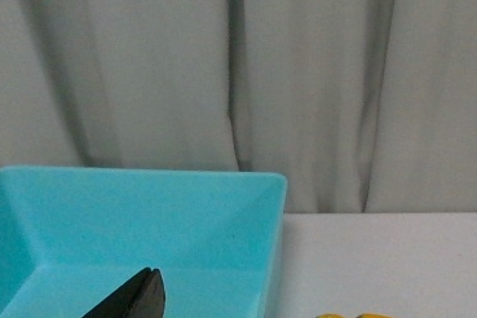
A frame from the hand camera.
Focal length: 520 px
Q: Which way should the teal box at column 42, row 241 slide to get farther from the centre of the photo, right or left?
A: left
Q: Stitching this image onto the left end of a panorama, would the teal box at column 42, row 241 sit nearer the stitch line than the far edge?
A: no
